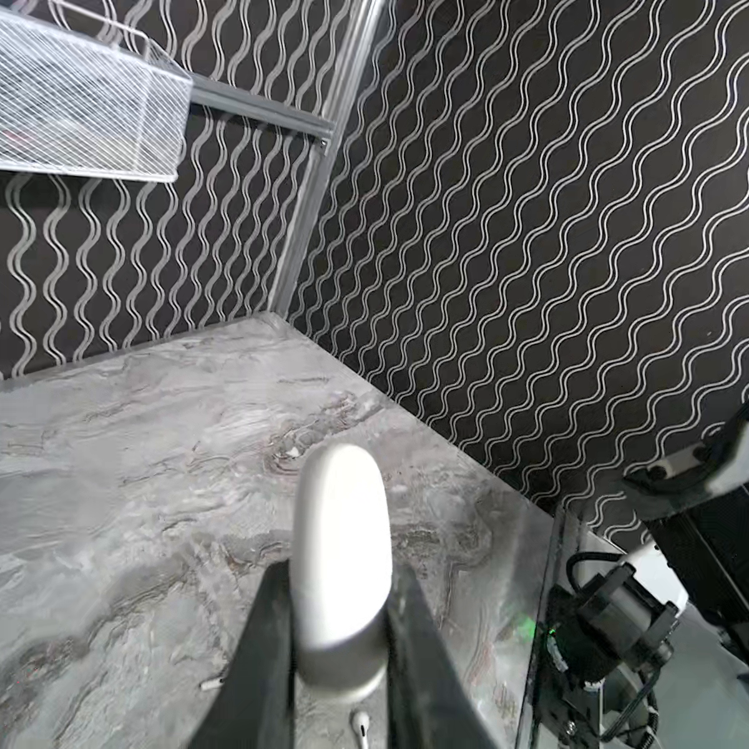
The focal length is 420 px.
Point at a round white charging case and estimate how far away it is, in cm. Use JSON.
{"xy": [342, 517], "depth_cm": 8.5}
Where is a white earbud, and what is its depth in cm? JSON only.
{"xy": [361, 721], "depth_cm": 39.3}
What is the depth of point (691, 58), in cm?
55.6
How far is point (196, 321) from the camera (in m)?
0.848
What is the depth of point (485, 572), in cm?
60.1
